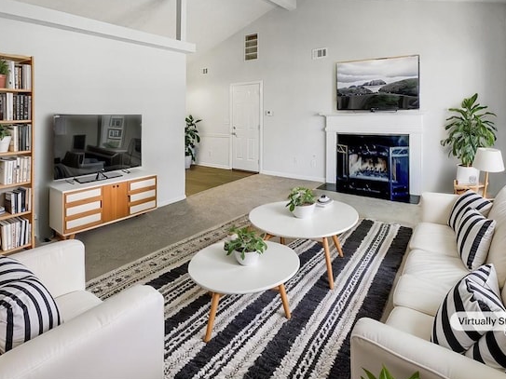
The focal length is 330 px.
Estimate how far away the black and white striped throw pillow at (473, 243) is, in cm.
192.4
